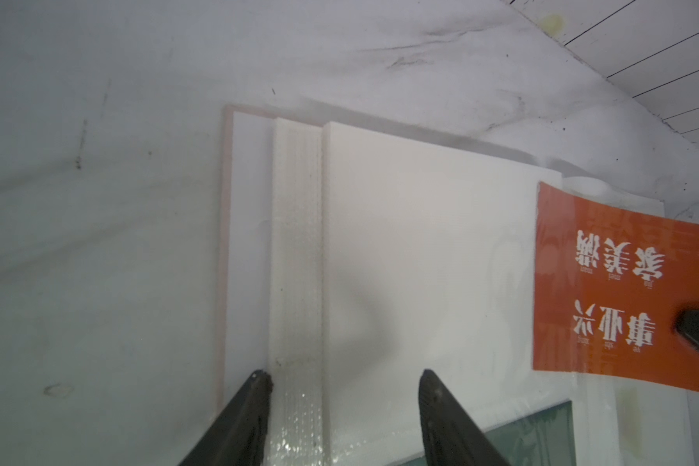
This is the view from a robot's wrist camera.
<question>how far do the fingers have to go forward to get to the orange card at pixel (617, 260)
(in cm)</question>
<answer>7.9 cm ahead.</answer>
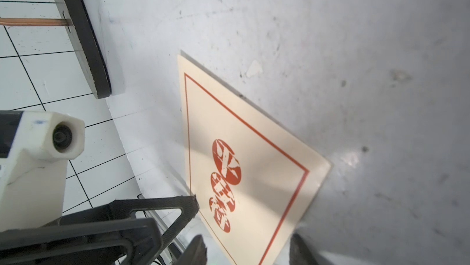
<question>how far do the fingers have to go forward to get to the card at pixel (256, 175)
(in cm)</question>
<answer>1.6 cm ahead.</answer>
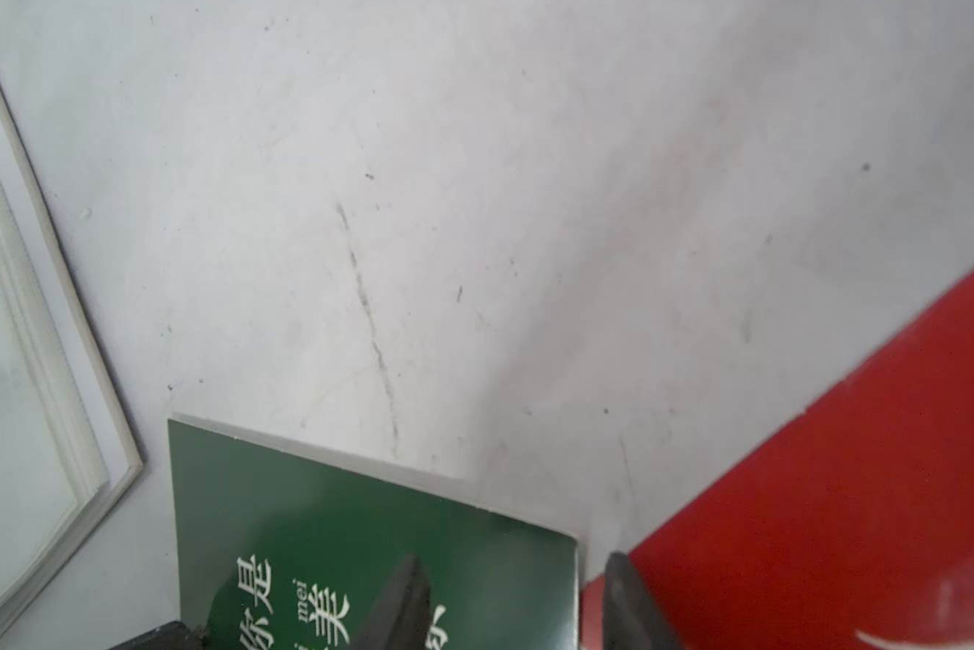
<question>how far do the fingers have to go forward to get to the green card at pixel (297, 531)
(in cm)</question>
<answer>3.4 cm ahead.</answer>
